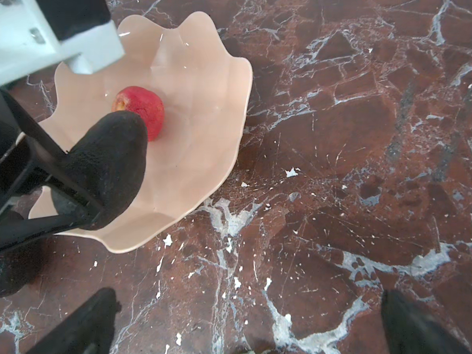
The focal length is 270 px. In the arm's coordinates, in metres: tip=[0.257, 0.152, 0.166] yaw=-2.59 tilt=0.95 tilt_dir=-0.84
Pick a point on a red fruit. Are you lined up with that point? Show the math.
Red fruit: pixel (137, 99)
Spot straight below the gripper: (287, 294)
Offset right in the image ≈ -0.139 m
Offset up in the image ≈ 0.175 m
Image right, in the arm's axes = (cos(yaw), sin(yaw)) = (cos(-2.59), sin(-2.59)) = (-0.852, -0.524)
Image up, in the arm's axes = (-sin(yaw), cos(yaw)) = (0.524, -0.852)
Move = offset right * image right + offset up * image up = -0.139 * (-0.852, -0.524) + 0.175 * (0.524, -0.852) = (0.210, -0.076) m
Goal = tip + move = (0.257, 0.152) + (0.210, -0.076) = (0.467, 0.076) m
Length of the move = sqrt(0.210^2 + (-0.076)^2) = 0.223 m
Lined up (within 0.02 m)? 0.223 >= 0.02, so no
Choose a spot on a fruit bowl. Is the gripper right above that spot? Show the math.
Fruit bowl: pixel (179, 61)
Spot straight below the gripper: (287, 294)
Offset right in the image ≈ -0.110 m
Offset up in the image ≈ 0.240 m
Image right, in the arm's axes = (cos(yaw), sin(yaw)) = (cos(-2.59), sin(-2.59)) = (-0.852, -0.524)
Image up, in the arm's axes = (-sin(yaw), cos(yaw)) = (0.524, -0.852)
Move = offset right * image right + offset up * image up = -0.110 * (-0.852, -0.524) + 0.240 * (0.524, -0.852) = (0.219, -0.147) m
Goal = tip + move = (0.257, 0.152) + (0.219, -0.147) = (0.476, 0.005) m
Length of the move = sqrt(0.219^2 + (-0.147)^2) = 0.264 m
Lined up (within 0.02 m)? 0.264 >= 0.02, so no
